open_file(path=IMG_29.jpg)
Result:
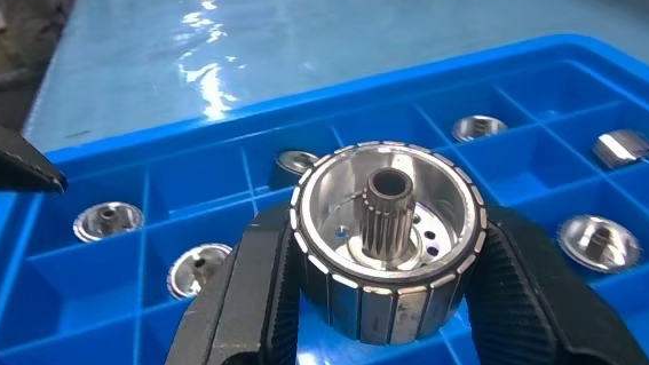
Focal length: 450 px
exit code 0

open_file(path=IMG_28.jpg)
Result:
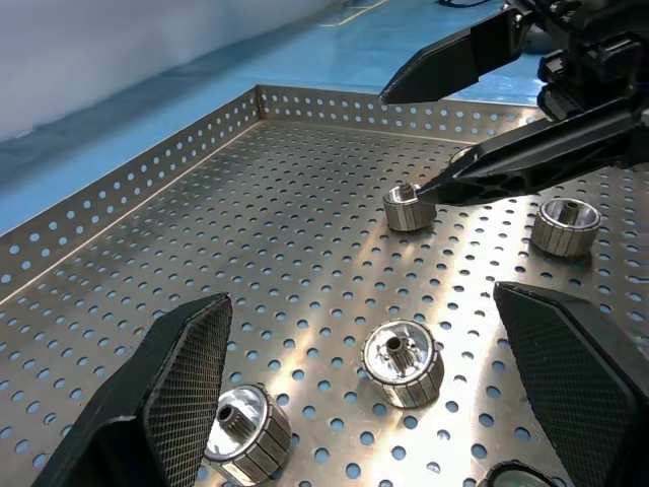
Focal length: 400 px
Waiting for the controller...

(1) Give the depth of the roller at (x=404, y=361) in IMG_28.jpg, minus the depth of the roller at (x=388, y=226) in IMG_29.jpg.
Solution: 99 mm
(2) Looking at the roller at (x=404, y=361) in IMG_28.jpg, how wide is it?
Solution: 33 mm
